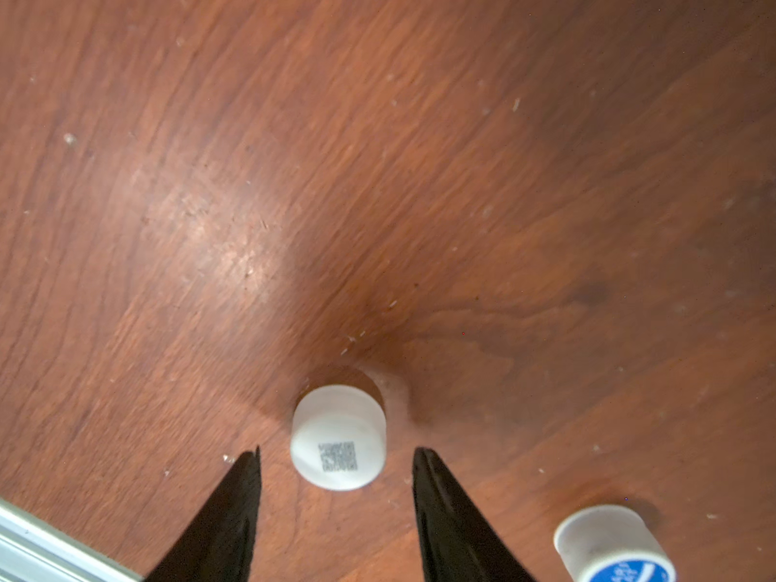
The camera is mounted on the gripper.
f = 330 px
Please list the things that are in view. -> Two white cylindrical objects, dark gripper fingers, a wood-grain surface, a pale metallic-looking strip
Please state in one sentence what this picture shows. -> The picture shows a brown wood-grain surface with two small white cylindrical objects on it, one of which lies between the dark fingers of a gripper.
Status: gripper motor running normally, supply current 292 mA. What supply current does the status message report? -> 292 mA
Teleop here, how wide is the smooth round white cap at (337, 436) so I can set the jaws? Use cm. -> 2.7 centimetres
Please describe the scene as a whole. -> The camera looks down on a reddish-brown wood-grain surface scattered with small pale specks, with a soft reflection of light on the left. A white cylindrical object bearing a grey square code is positioned between two dark gripper fingers, and another white object with a blue and white end is at the lower right. A pale, metallic-looking strip crosses the lower left corner.
